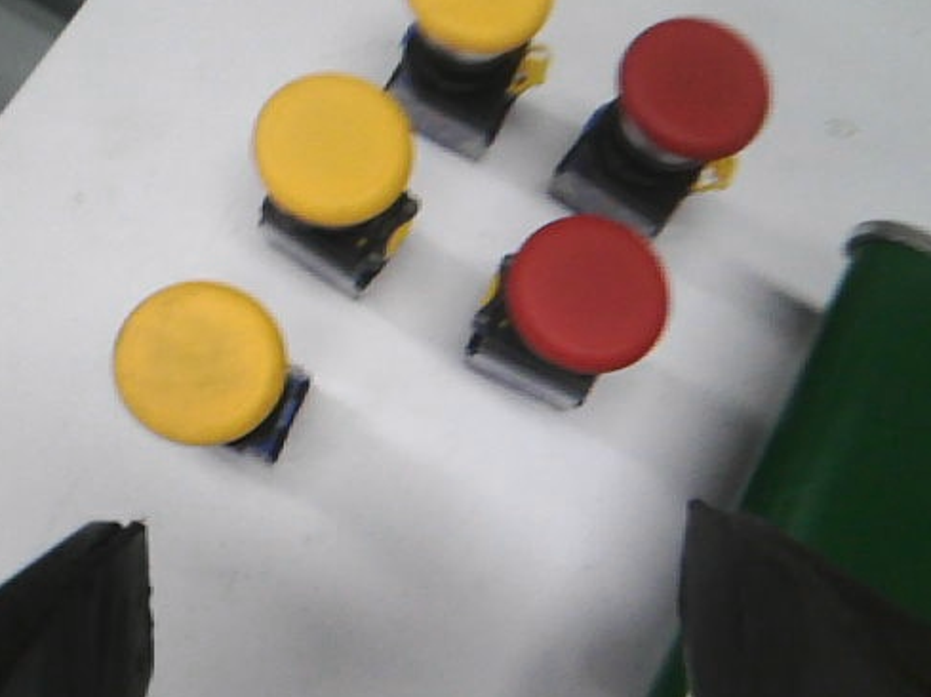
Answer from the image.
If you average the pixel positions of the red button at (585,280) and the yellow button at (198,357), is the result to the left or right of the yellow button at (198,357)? Right.
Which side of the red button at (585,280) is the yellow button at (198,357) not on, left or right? Right.
